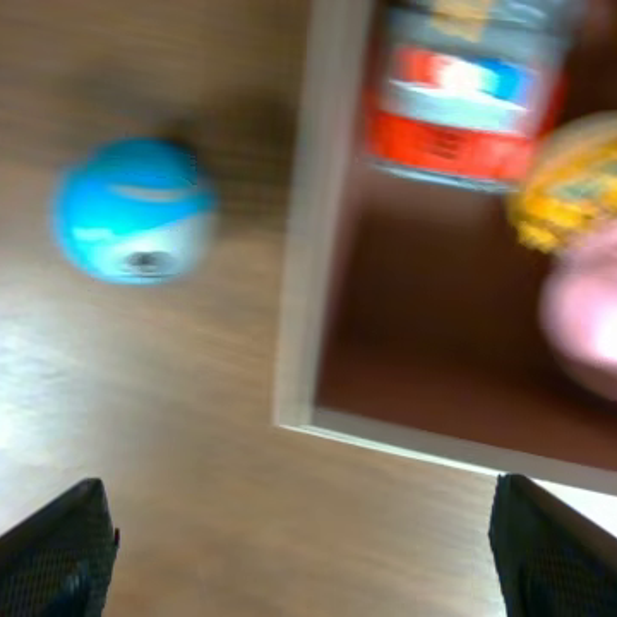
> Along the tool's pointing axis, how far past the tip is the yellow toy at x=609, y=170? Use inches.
Approximately 4.2 inches
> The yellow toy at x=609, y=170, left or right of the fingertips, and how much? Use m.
Right 0.096 meters
